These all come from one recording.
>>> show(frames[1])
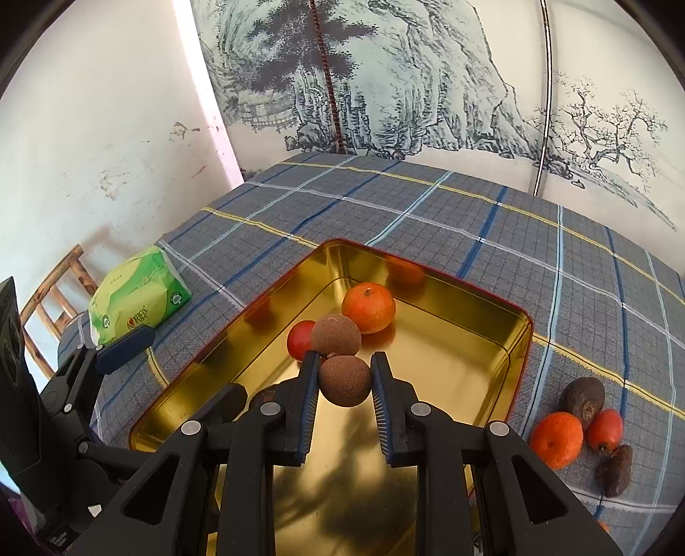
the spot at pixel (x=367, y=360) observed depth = 193mm
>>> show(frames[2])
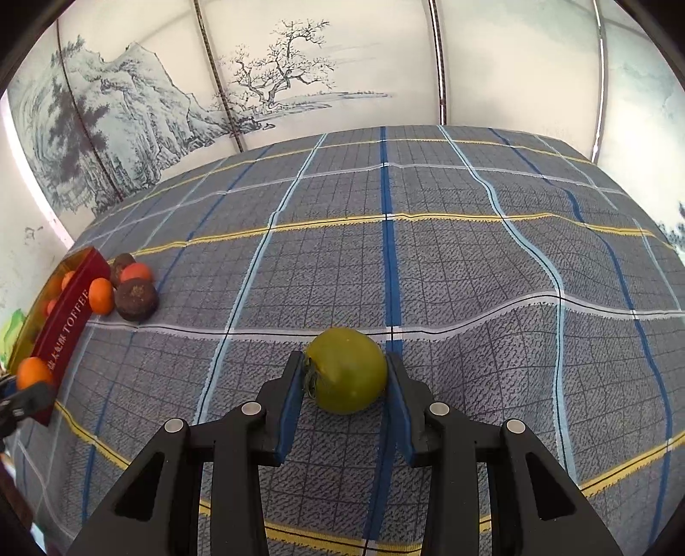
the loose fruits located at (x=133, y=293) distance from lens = 171mm
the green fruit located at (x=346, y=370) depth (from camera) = 98mm
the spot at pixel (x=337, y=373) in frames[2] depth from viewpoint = 98mm
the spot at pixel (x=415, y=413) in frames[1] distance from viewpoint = 77mm
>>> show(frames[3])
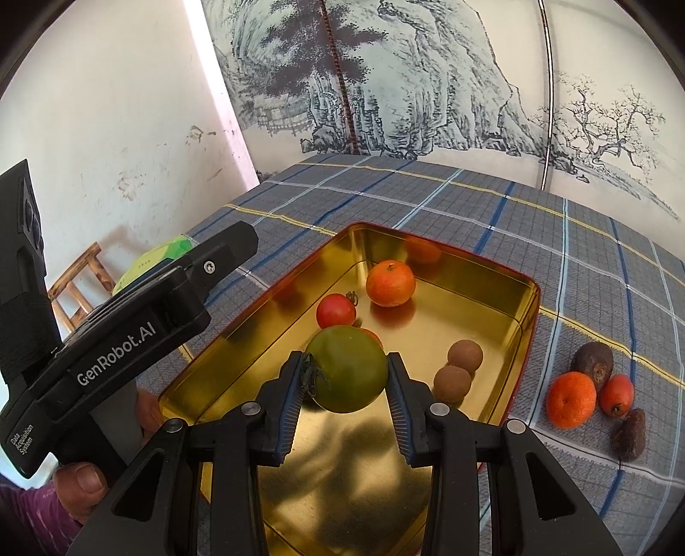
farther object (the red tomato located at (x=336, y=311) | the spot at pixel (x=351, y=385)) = the red tomato located at (x=336, y=311)
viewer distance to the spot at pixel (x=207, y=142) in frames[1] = 812mm
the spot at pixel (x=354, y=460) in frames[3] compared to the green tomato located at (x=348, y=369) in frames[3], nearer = the green tomato located at (x=348, y=369) in frames[3]
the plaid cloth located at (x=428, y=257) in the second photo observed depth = 174mm
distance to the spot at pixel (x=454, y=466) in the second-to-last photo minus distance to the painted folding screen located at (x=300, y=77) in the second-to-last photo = -373mm
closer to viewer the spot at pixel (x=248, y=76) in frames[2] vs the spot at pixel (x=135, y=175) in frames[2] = the spot at pixel (x=248, y=76) in frames[2]
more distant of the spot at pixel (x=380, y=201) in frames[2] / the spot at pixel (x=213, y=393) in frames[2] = the spot at pixel (x=380, y=201) in frames[2]
